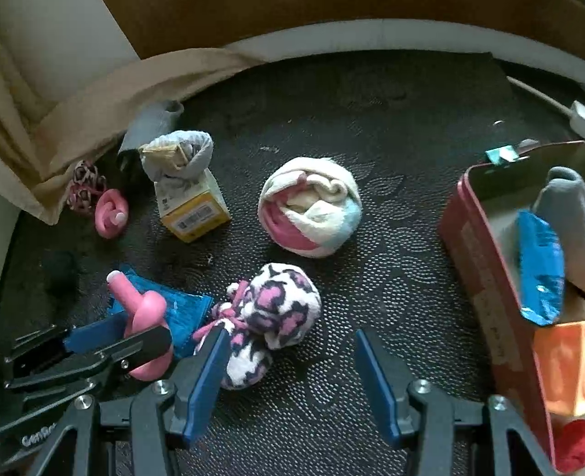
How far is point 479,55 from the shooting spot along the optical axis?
10.82 inches

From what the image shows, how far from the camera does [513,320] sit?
10.5 centimetres

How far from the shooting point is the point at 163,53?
0.301m

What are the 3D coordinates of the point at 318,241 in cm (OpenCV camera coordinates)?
(1.6, 0.2, 17.0)

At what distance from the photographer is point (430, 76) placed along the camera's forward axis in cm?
26.5

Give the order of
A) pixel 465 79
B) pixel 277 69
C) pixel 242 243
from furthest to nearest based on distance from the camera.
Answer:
pixel 277 69 > pixel 465 79 > pixel 242 243

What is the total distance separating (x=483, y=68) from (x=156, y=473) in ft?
1.488

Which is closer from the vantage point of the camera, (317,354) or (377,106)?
(317,354)

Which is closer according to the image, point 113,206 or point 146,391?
point 146,391

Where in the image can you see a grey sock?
(580, 231)

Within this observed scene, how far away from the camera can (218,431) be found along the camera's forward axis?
154 millimetres

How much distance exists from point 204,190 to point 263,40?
0.260 m

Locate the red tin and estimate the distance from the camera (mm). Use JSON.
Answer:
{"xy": [470, 240], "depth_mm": 141}

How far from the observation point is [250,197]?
9.27 inches

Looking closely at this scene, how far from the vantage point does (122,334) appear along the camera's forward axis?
0.168 metres

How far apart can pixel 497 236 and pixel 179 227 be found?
0.795 feet

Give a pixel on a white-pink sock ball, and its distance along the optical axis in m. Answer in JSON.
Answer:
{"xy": [310, 213], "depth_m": 0.171}

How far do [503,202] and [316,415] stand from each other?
0.697ft

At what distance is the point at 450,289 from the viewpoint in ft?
0.544

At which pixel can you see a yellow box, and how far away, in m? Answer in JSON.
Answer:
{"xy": [192, 213], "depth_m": 0.199}

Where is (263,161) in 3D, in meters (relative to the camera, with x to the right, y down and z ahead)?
(-0.027, -0.070, 0.250)
